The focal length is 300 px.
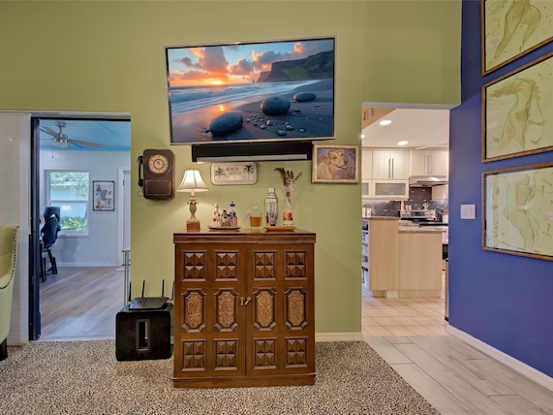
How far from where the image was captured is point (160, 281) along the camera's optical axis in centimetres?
269

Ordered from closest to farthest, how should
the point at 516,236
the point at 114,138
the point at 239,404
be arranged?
the point at 239,404 < the point at 516,236 < the point at 114,138

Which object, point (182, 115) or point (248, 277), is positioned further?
point (182, 115)

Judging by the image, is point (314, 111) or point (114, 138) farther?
point (114, 138)

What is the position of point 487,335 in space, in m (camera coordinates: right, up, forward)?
(1.75, -1.06, 2.42)

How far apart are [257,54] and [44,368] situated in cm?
280

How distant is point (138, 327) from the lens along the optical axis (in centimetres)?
234

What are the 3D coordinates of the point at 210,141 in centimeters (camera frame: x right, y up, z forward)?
(-55, 55, 250)

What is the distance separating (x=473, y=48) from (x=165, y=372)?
364 cm

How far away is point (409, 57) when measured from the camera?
8.79 feet

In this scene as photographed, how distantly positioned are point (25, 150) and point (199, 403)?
256 centimetres

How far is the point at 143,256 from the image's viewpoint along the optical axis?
2687 millimetres

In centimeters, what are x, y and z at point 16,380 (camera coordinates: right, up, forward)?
(-176, -118, 208)

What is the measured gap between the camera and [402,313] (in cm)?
340

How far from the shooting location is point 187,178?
2422 millimetres

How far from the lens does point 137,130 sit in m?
2.68

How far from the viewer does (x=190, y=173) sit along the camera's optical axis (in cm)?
243

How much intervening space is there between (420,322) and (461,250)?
0.93 m

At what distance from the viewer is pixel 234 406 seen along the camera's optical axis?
1.76 metres

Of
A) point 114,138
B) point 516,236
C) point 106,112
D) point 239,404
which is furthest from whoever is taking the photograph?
point 114,138

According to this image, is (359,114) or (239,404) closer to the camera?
(239,404)

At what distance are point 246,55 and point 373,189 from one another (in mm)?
3994

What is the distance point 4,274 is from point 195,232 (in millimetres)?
1604
